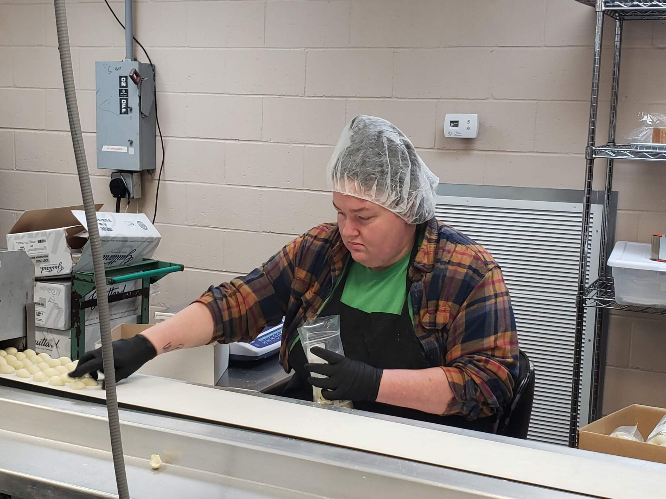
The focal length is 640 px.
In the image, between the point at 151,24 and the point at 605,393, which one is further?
the point at 151,24

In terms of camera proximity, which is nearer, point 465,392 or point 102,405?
point 102,405

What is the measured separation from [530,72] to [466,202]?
539mm

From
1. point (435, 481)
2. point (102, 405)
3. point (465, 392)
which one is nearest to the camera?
point (435, 481)

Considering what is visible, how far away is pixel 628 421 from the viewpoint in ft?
5.34

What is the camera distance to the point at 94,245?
0.61 meters

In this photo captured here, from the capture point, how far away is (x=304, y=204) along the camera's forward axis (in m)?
2.74

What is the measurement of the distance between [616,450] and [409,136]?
1551mm

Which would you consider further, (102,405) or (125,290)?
(125,290)

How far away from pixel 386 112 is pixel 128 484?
6.49ft

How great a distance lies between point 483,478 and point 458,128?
1.82 meters

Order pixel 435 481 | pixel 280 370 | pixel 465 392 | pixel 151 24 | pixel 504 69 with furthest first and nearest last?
pixel 151 24, pixel 504 69, pixel 280 370, pixel 465 392, pixel 435 481

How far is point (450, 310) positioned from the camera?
152 cm

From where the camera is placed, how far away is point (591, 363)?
7.83ft

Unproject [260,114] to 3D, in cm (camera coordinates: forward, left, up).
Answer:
(278, 31, 59)

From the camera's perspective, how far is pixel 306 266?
171cm

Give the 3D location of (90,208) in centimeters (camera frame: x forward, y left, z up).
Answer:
(59, 22, 4)

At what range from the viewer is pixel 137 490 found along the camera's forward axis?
2.84 feet

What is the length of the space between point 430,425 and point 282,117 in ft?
6.48

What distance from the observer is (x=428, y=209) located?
5.29 feet

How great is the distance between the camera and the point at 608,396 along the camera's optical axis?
7.92 ft

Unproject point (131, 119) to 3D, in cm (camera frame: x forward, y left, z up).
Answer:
(282, 89, 57)

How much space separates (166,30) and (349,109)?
94 centimetres
